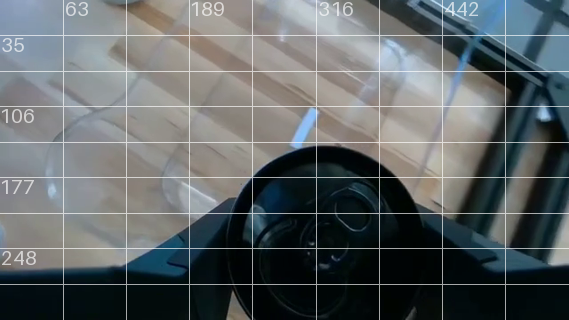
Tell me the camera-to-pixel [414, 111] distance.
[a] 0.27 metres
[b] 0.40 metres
a
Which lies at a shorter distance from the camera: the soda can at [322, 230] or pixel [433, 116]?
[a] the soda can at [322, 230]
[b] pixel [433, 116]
a
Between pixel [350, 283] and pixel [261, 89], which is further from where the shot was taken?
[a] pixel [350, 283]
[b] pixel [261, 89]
b
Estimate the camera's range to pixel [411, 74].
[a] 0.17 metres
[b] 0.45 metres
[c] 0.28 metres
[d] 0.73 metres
c
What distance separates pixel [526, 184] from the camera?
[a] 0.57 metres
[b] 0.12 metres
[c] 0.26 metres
c
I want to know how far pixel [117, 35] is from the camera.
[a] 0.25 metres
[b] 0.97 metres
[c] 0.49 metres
a
